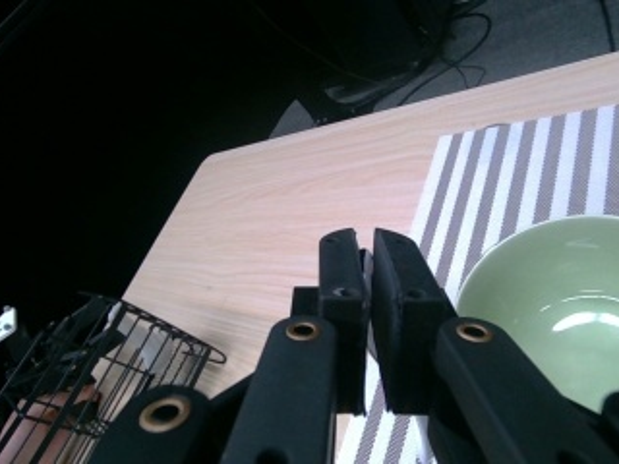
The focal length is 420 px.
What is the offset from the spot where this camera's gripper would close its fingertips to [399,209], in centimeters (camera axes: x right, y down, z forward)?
(7.6, -2.8, 29.8)

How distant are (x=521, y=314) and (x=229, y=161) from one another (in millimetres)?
571

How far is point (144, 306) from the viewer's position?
631mm

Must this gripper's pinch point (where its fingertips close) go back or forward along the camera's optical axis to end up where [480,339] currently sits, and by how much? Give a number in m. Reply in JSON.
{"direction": "back", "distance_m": 0.047}

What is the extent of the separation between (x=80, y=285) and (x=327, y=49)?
1194mm

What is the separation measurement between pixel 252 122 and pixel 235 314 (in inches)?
51.48

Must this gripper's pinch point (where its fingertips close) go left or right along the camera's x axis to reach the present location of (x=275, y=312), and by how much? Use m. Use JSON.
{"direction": "left", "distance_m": 0.047}

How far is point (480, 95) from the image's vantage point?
42.8 centimetres

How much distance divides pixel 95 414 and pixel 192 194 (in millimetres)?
373

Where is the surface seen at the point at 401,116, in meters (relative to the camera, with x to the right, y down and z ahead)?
(0.109, -0.136, 0.495)

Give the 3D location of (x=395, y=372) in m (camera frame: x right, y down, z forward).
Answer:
(0.016, 0.026, 0.077)

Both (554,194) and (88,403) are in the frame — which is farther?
(88,403)

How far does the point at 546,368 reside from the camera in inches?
9.66

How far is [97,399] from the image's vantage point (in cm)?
54.3

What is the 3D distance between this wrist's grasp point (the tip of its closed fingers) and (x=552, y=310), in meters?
0.204

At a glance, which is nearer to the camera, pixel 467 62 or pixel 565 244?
pixel 565 244

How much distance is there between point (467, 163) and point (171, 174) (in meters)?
1.204

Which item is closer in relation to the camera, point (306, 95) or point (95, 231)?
point (95, 231)

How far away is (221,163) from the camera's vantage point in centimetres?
74.5

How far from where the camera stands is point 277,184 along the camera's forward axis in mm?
583

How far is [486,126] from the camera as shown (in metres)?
0.400

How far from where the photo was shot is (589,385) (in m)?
0.230

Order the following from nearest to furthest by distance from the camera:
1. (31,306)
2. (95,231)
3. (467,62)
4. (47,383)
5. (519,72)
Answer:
(47,383) < (31,306) < (95,231) < (519,72) < (467,62)

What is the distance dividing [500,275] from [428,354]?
0.647 ft

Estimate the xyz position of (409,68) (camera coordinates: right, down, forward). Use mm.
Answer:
(405, -666, 1696)

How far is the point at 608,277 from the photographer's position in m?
0.234

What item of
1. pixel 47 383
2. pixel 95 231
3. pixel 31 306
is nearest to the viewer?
pixel 47 383
